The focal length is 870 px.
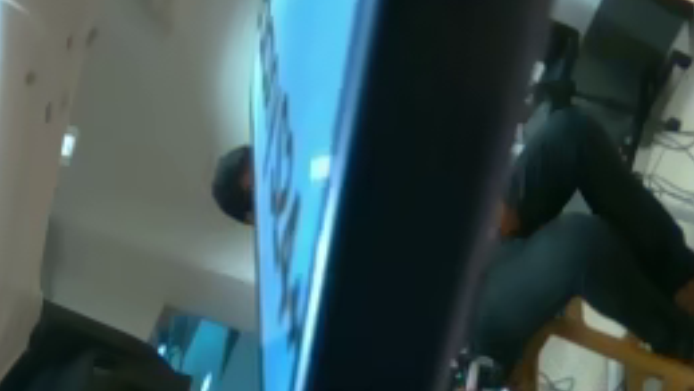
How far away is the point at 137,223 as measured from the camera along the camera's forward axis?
498.1 cm

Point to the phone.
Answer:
(371,108)

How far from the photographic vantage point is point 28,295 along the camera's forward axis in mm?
316

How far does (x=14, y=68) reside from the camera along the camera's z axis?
0.772ft

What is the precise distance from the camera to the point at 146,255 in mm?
5006

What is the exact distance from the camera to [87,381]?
0.350 metres

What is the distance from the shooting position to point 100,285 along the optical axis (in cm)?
511.0
